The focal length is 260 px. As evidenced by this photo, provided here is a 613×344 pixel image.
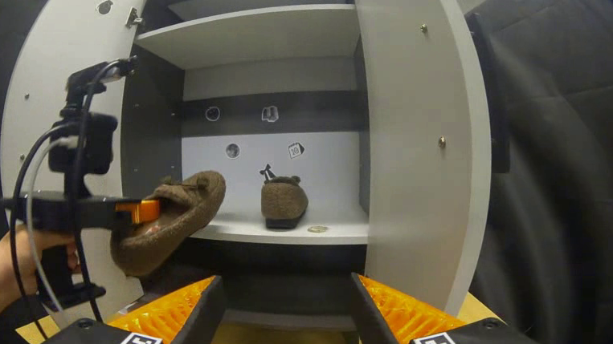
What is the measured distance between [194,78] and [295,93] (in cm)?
31.3

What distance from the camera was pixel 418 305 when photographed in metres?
0.10

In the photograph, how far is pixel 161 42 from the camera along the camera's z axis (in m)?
0.45

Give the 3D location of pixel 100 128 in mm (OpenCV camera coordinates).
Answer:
(-205, -50, 193)

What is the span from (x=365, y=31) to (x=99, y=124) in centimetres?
38.7

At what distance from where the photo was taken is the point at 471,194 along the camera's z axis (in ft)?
0.38

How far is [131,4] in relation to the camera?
0.34 m

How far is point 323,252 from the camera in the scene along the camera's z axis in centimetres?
64.9

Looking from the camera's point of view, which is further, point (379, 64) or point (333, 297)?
point (333, 297)

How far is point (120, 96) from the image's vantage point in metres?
0.40

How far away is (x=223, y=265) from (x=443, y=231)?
0.64 metres

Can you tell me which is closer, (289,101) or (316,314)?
(316,314)

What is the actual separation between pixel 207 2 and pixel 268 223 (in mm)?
644

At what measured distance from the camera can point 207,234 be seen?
40.4cm

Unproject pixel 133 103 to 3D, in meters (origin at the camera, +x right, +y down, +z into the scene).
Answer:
(-0.378, -0.175, 0.454)

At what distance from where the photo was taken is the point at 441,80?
0.467 feet

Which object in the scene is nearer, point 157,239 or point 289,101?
point 157,239
